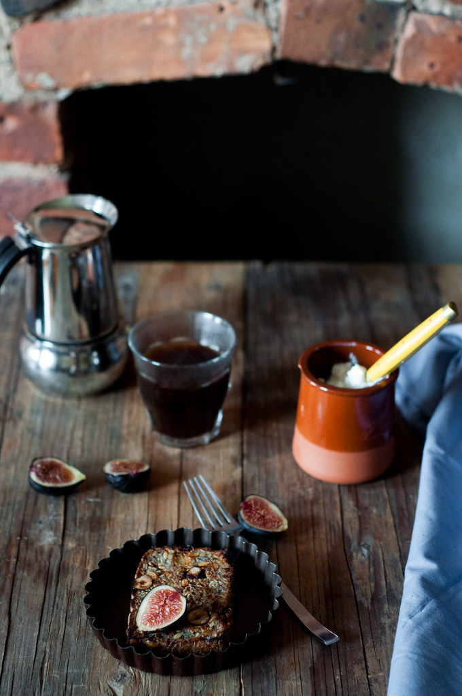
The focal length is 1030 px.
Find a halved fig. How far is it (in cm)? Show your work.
Location: (54, 476)
Opposite edges: (28, 471), (83, 480)
Span in pixels = √((83 − 28)² + (480 − 471)²) = 56 px
Real span ≈ 4.1 cm
Distance = focal length × real span ÷ span in pixels = 1030 × 4.1 ÷ 56 = 75.4 cm
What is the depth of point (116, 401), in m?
0.85
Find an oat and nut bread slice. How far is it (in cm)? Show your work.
Location: (198, 593)
Opposite edges: (181, 655), (189, 546)
Span in pixels = √((189 − 181)² + (655 − 546)²) = 109 px
Real span ≈ 7.1 cm
Distance = focal length × real span ÷ span in pixels = 1030 × 7.1 ÷ 109 = 67.1 cm
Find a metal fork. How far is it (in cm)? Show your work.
Location: (230, 525)
Opposite edges: (187, 480), (330, 643)
Span in pixels = √((330 − 187)² + (643 − 480)²) = 217 px
Real span ≈ 15.7 cm
Distance = focal length × real span ÷ span in pixels = 1030 × 15.7 ÷ 217 = 74.5 cm
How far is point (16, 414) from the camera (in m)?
0.84
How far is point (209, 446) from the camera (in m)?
0.81
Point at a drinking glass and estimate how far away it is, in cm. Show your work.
Location: (183, 374)
Opposite edges: (181, 310), (186, 446)
Span in pixels = √((186 − 181)² + (446 − 310)²) = 136 px
Real span ≈ 10.7 cm
Distance = focal length × real span ÷ span in pixels = 1030 × 10.7 ÷ 136 = 81.0 cm
